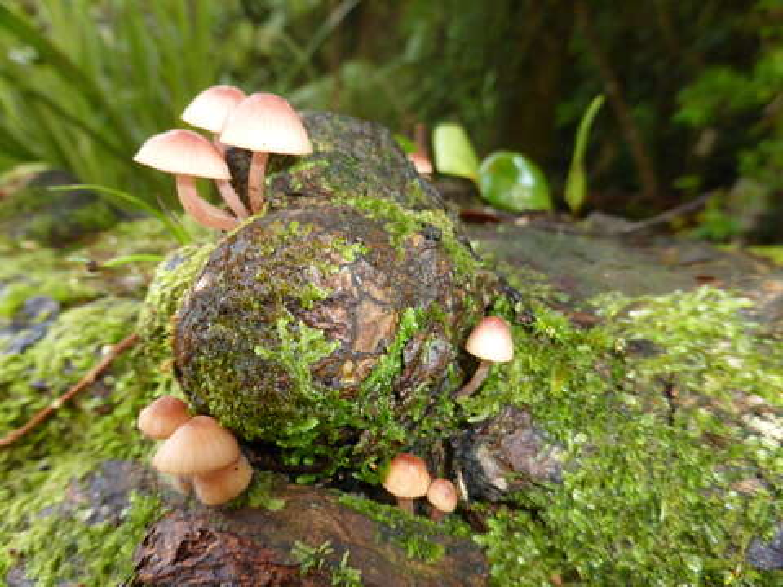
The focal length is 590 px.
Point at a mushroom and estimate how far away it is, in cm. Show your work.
Position in the image: (212, 123)
Opposite edges: (209, 88), (237, 217)
Size in pixels = √((237 - 209)² + (217 - 88)²) = 132 px
Real size ≈ 3.2 cm
Distance from the camera = focal length · real size / size in pixels = 590 · 3.2 / 132 = 14.3 cm
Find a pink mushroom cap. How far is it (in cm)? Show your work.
Position in the image: (183, 155)
Opposite edges: (141, 147), (227, 165)
Size in pixels = √((227 - 141)² + (165 - 147)²) = 88 px
Real size ≈ 1.9 cm
Distance from the camera = focal length · real size / size in pixels = 590 · 1.9 / 88 = 12.7 cm
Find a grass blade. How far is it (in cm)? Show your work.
Position in the image: (578, 158)
Opposite edges: (571, 211), (592, 98)
Size in pixels = √((592 - 571)² + (211 - 98)²) = 115 px
Real size ≈ 5.1 cm
Distance from the camera = focal length · real size / size in pixels = 590 · 5.1 / 115 = 26.2 cm
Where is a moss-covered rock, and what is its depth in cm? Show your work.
Position in the image: (331, 330)
Opposite edges: (178, 366), (488, 287)
Size in pixels = √((488 - 178)² + (366 - 287)²) = 320 px
Real size ≈ 6.3 cm
Distance from the camera = focal length · real size / size in pixels = 590 · 6.3 / 320 = 11.6 cm
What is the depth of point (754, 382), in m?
0.133
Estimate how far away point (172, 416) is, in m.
0.122
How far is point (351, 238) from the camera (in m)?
0.119
